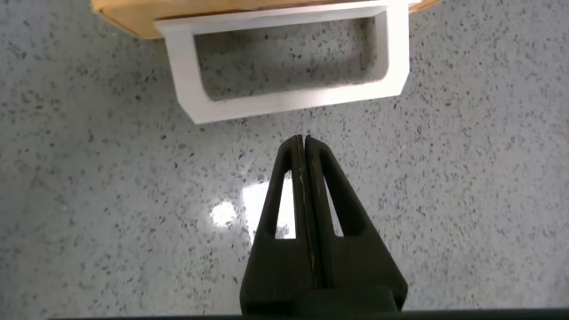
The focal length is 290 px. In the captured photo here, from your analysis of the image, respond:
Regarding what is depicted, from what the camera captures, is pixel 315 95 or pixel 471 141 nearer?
pixel 315 95

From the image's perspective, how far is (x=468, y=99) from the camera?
9.63 inches

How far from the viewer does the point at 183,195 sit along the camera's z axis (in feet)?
0.716

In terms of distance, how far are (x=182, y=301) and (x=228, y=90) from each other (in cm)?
17.6

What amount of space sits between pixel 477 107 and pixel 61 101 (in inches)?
12.76

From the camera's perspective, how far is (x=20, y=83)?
184 mm

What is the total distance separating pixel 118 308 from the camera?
0.747ft

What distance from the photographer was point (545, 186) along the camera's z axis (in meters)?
0.281

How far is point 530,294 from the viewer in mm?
309

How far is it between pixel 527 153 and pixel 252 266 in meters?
0.314

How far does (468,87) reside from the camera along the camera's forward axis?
24.2 cm

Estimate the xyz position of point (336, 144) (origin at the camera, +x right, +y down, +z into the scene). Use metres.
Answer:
(0.046, -0.012, 0.232)

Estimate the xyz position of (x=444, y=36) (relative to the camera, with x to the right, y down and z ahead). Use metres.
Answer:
(0.134, -0.098, 0.229)

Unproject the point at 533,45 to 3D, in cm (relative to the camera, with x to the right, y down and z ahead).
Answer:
(22.0, -9.8, 24.5)

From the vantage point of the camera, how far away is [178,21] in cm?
14.3

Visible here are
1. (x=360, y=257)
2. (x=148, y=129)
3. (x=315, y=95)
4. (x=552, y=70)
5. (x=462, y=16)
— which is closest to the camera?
(x=360, y=257)

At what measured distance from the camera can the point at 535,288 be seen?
309mm

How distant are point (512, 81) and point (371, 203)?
16.4cm

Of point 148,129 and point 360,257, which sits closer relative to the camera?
point 360,257

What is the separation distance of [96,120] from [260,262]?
18.2 centimetres

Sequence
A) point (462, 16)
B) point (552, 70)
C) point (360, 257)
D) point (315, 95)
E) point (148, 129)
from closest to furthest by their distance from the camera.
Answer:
point (360, 257) < point (315, 95) < point (148, 129) < point (462, 16) < point (552, 70)

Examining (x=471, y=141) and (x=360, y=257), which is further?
(x=471, y=141)

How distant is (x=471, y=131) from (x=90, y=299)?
34.7 centimetres
